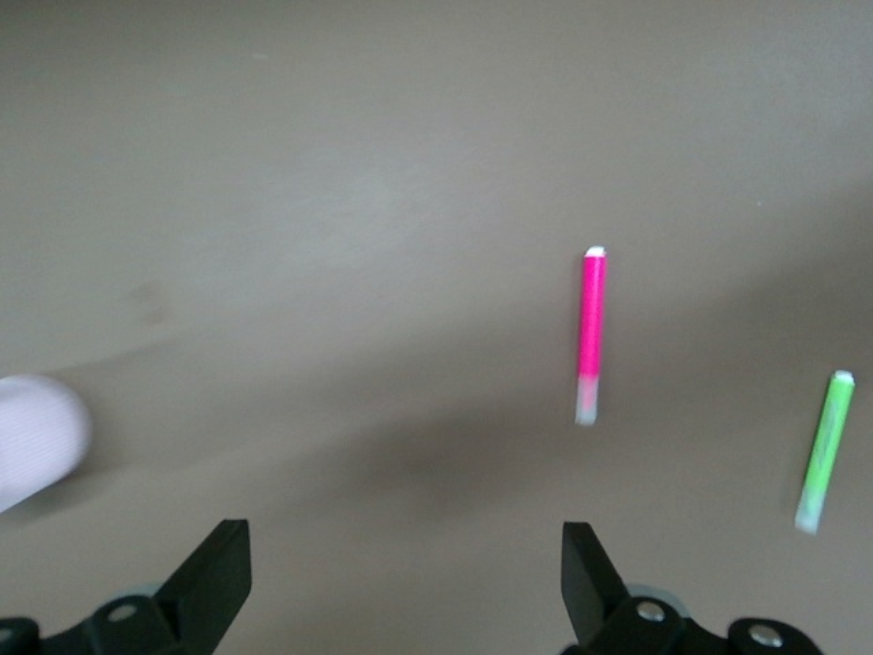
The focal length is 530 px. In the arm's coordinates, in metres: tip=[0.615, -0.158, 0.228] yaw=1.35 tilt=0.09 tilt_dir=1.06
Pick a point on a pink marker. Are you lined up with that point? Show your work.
Pink marker: at (595, 258)
Going straight down, the gripper lands at: (399, 383)
Error right in the image ≈ 0.147 m
Error up in the image ≈ 0.088 m
Image right, in the arm's axes = (cos(yaw), sin(yaw)) = (cos(1.35), sin(1.35)) = (0.219, 0.976)
Image up, in the arm's axes = (-sin(yaw), cos(yaw)) = (-0.976, 0.219)
Move = error right · image right + error up · image up = 0.147 · (0.219, 0.976) + 0.088 · (-0.976, 0.219) = (-0.054, 0.163) m
New position = tip + move = (0.615, -0.158) + (-0.054, 0.163) = (0.561, 0.005) m
Length of the move = √((-0.054)² + 0.163²) = 0.172 m
Lined up (within 0.02 m)? 0.172 ≥ 0.02, so no
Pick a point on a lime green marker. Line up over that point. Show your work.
Lime green marker: at (840, 388)
Going straight down, the gripper lands at: (399, 383)
Error right in the image ≈ 0.356 m
Error up in the image ≈ -0.019 m
Image right, in the arm's axes = (cos(yaw), sin(yaw)) = (cos(1.35), sin(1.35)) = (0.219, 0.976)
Image up, in the arm's axes = (-sin(yaw), cos(yaw)) = (-0.976, 0.219)
Move = error right · image right + error up · image up = 0.356 · (0.219, 0.976) + (-0.019) · (-0.976, 0.219) = (0.097, 0.343) m
New position = tip + move = (0.615, -0.158) + (0.097, 0.343) = (0.712, 0.185) m
Length of the move = √(0.097² + 0.343²) = 0.356 m
Lined up to begin with (within 0.02 m)? 0.356 ≥ 0.02, so no
